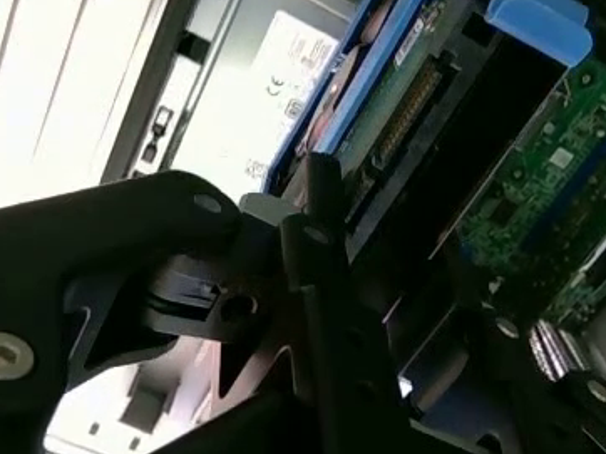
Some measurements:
How far is the disk @ (437, 91) from where the picture was taken?
Answer:
13.3cm
I'm trying to tell which is farther from the camera, pixel (367, 369) or pixel (231, 342).
Answer:
pixel (231, 342)
Range to pixel (171, 133)?
Answer:
29.7cm
Can you tell how far pixel (153, 387) is from the camera?
Answer:
57.2cm
is pixel (451, 76) further away than 7cm from cam
Reply YES or NO.
Answer:
YES
Which of pixel (534, 275) and pixel (421, 304) is the camera farther from?
Answer:
pixel (534, 275)
